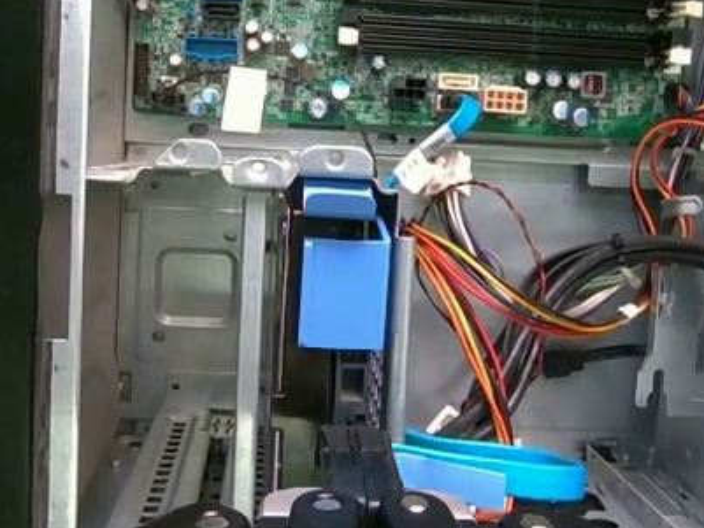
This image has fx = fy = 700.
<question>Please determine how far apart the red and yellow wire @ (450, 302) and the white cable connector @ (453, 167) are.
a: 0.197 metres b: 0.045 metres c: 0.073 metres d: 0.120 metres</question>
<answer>c: 0.073 metres</answer>
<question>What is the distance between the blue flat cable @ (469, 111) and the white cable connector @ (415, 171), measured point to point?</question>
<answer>0.031 metres</answer>
